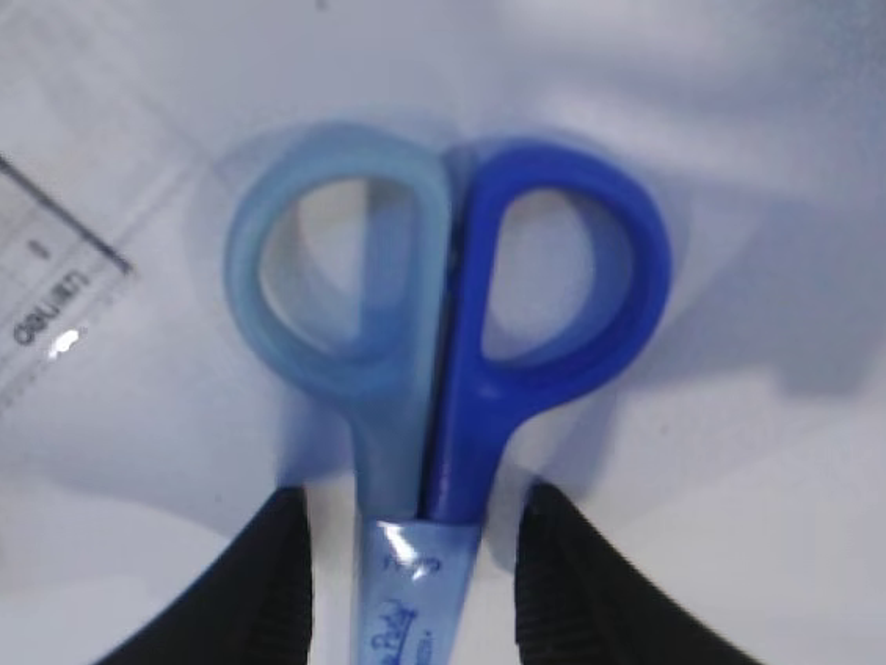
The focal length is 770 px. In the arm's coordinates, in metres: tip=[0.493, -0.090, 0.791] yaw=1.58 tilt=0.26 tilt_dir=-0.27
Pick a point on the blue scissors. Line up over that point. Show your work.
Blue scissors: pixel (438, 394)
Spot straight below the gripper: (409, 509)
Offset right in the picture ~ 0.004 m
Offset up in the picture ~ 0.027 m
Picture right, in the arm's axes = (cos(yaw), sin(yaw)) = (cos(1.58), sin(1.58)) = (-0.009, 1.000)
Picture up, in the arm's axes = (-sin(yaw), cos(yaw)) = (-1.000, -0.009)
Move = offset right * picture right + offset up * picture up = 0.004 * (-0.009, 1.000) + 0.027 * (-1.000, -0.009) = (-0.027, 0.004) m
New position = tip + move = (0.493, -0.090) + (-0.027, 0.004) = (0.466, -0.086) m
Distance to move = sqrt((-0.027)**2 + 0.004**2) = 0.027 m
Lined up before moving (within 0.02 m)? 0.027 >= 0.02, so no
